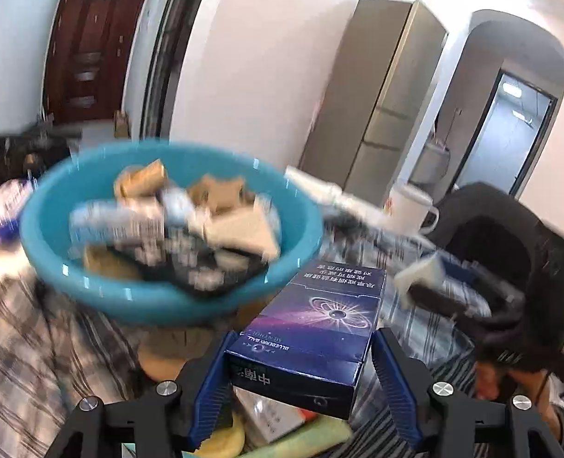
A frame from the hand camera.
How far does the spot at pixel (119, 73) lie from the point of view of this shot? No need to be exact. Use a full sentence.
Looking through the camera, the spot at pixel (119, 73) is about 2.9 m away.

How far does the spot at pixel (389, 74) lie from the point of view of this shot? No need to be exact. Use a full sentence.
Looking through the camera, the spot at pixel (389, 74) is about 1.5 m away.

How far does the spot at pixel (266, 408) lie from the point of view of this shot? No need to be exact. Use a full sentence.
Looking through the camera, the spot at pixel (266, 408) is about 0.2 m away.

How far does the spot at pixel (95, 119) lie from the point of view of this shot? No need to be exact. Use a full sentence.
Looking through the camera, the spot at pixel (95, 119) is about 3.1 m away.

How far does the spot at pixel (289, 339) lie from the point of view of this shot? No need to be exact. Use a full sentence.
Looking through the camera, the spot at pixel (289, 339) is about 0.1 m away.

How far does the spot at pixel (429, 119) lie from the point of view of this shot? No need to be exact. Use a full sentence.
Looking through the camera, the spot at pixel (429, 119) is about 2.0 m away.

